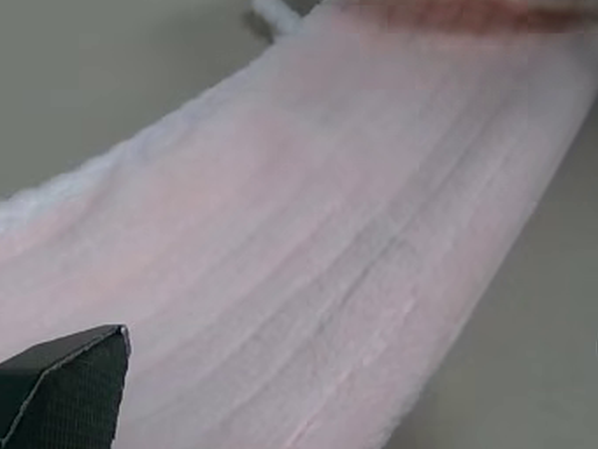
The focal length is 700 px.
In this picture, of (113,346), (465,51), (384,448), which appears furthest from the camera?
(465,51)

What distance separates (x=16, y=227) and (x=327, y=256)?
0.08 metres

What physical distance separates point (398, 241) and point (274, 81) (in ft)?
0.29

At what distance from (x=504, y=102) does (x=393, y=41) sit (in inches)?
2.05

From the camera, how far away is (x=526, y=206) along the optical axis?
0.20m

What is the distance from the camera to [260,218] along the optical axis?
187 mm

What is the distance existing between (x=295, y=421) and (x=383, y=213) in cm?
7.3

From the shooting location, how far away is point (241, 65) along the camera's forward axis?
26.9 cm

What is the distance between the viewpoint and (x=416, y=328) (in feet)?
0.53

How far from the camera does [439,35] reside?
0.896 ft

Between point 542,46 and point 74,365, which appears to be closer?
point 74,365

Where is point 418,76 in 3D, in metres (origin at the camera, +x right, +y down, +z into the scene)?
(0.042, -0.052, 0.250)

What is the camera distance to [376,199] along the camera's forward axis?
19.5 cm

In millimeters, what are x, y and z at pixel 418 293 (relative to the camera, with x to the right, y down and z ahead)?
(29, 17, 168)

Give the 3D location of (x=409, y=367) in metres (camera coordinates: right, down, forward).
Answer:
(0.025, 0.032, 0.152)

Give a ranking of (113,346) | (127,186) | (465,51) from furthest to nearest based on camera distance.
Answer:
(465,51)
(127,186)
(113,346)

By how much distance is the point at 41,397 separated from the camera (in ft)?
0.23

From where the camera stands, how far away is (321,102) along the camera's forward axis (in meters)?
0.23

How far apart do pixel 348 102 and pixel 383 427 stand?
0.12 meters

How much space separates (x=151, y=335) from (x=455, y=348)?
0.07 m

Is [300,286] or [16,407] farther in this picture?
[300,286]

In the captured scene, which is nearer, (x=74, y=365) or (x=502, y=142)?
(x=74, y=365)

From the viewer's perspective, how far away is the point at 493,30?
278 mm
